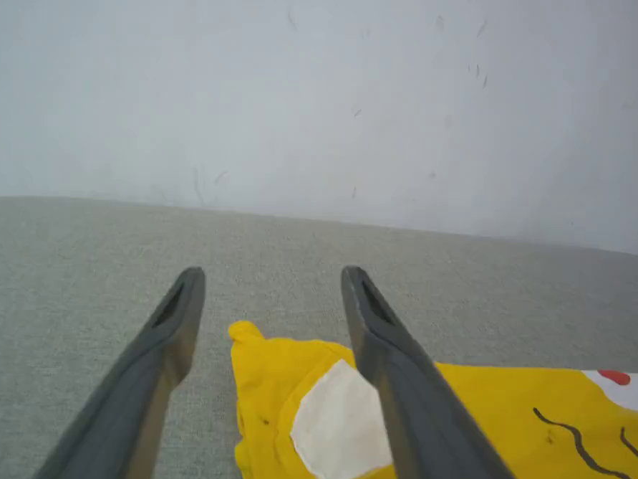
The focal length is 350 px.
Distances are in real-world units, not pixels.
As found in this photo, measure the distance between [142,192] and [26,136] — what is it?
190mm

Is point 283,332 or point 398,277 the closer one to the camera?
point 283,332

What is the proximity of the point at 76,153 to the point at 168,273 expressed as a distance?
377 mm

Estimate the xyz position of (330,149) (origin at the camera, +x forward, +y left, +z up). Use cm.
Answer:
(54.8, -1.7, 14.0)

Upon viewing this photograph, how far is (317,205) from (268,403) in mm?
423

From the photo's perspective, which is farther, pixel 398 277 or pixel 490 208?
pixel 490 208

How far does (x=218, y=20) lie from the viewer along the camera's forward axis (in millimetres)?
440

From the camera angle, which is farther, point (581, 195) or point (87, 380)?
point (581, 195)

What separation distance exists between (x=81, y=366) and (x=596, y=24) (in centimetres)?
70.9

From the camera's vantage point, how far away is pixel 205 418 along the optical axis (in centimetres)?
19.3

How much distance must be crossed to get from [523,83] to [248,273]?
491mm

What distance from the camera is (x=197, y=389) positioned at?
20.6 cm

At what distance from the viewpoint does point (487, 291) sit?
327 millimetres

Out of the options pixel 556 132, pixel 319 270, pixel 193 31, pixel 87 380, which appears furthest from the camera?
pixel 556 132

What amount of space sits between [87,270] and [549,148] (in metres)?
0.658

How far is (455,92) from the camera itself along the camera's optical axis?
1.703ft

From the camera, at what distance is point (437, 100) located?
1.716ft

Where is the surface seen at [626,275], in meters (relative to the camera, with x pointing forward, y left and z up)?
(0.390, -0.323, -0.038)

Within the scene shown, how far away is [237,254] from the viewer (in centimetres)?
32.4

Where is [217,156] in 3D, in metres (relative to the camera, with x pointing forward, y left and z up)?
(0.537, 0.160, 0.130)

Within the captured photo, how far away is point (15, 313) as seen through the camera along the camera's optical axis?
22.2cm

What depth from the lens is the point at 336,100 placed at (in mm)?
509

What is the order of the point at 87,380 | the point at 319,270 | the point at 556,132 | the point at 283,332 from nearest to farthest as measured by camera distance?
1. the point at 87,380
2. the point at 283,332
3. the point at 319,270
4. the point at 556,132
